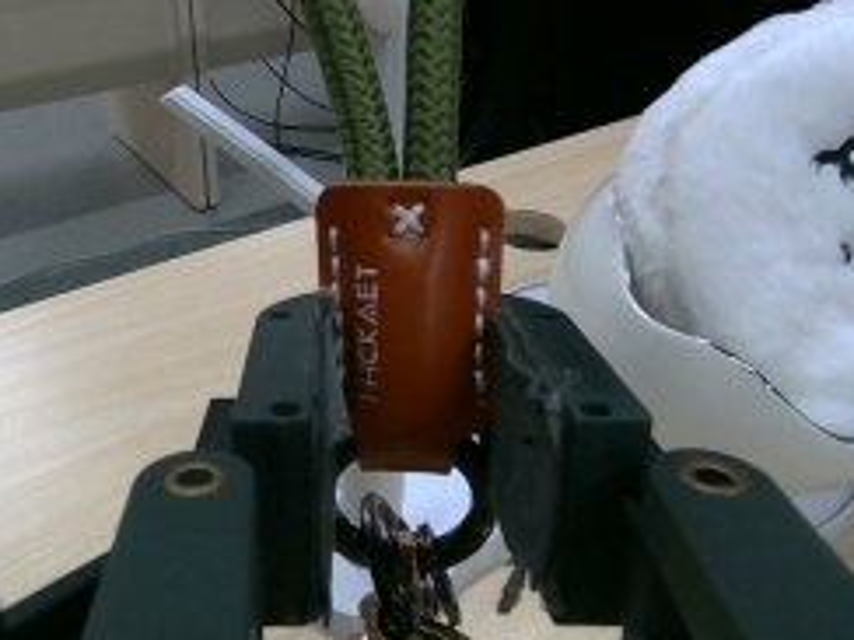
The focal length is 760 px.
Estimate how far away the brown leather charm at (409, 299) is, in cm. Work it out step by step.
True size ≈ 3.9 cm
Edges: (409, 183), (409, 470)
Apparent size = 470 − 183 = 287 px
Distance = focal length × true size / apparent size = 760 × 3.9 / 287 = 10.3 cm
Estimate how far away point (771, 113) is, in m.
0.23
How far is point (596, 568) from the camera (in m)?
0.08
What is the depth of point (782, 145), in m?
0.23
